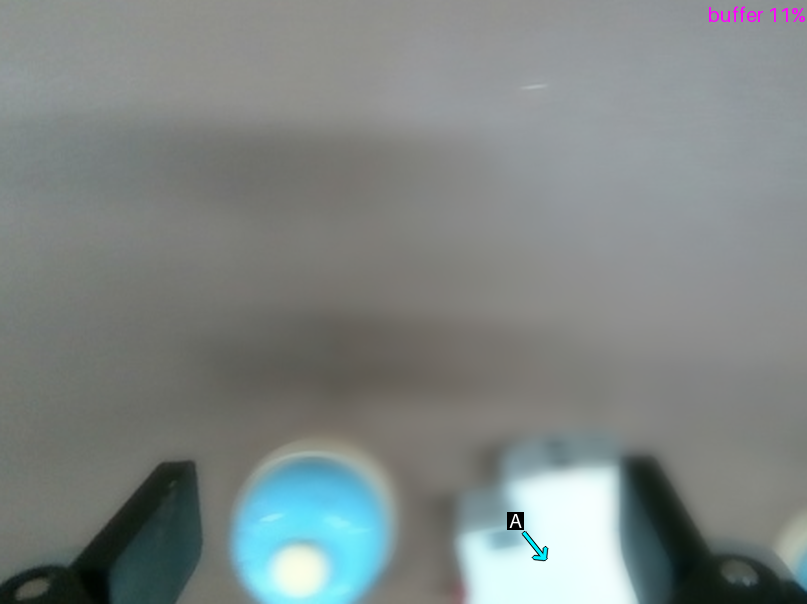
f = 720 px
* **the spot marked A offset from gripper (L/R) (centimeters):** right: 4.4
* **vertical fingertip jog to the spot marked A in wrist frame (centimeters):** down: 8.0
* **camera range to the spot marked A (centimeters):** 26.2
